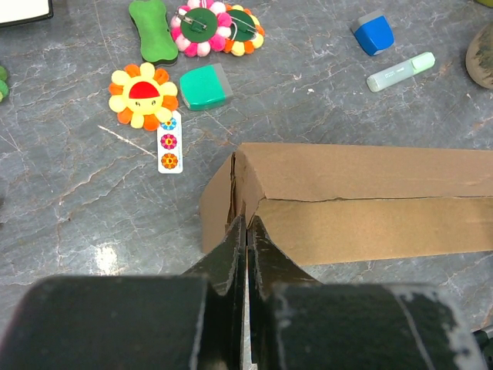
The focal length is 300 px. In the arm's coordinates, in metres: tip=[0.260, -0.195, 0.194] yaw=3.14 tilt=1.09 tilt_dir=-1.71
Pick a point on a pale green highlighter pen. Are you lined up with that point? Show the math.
Pale green highlighter pen: pixel (387, 77)
Going straight down, the gripper lands at: (208, 234)
Error right in the picture ≈ 0.237 m
Error up in the picture ≈ 0.209 m
Picture right, in the arm's axes = (cos(yaw), sin(yaw)) = (cos(3.14), sin(3.14)) = (-1.000, 0.002)
Picture up, in the arm's axes = (-sin(yaw), cos(yaw)) = (-0.002, -1.000)
Move = error right × picture right + error up × picture up = 0.237 × (-1.000, 0.002) + 0.209 × (-0.002, -1.000) = (-0.237, -0.209) m
New position = tip + move = (0.260, -0.195) + (-0.237, -0.209) = (0.023, -0.404) m
Length of the move = √((-0.237)² + (-0.209)²) = 0.316 m
Lined up (within 0.02 m)? 0.316 ≥ 0.02, so no
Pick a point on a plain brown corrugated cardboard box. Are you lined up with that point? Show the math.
Plain brown corrugated cardboard box: pixel (309, 194)
Going straight down, the gripper lands at: (208, 234)
Error right in the picture ≈ 0.022 m
Error up in the picture ≈ 0.011 m
Picture right, in the arm's axes = (cos(yaw), sin(yaw)) = (cos(3.14), sin(3.14)) = (-1.000, 0.002)
Picture up, in the arm's axes = (-sin(yaw), cos(yaw)) = (-0.002, -1.000)
Move = error right × picture right + error up × picture up = 0.022 × (-1.000, 0.002) + 0.011 × (-0.002, -1.000) = (-0.022, -0.011) m
New position = tip + move = (0.260, -0.195) + (-0.022, -0.011) = (0.238, -0.206) m
Length of the move = √((-0.022)² + (-0.011)²) = 0.025 m
Lined up (within 0.02 m)? 0.025 ≥ 0.02, so no
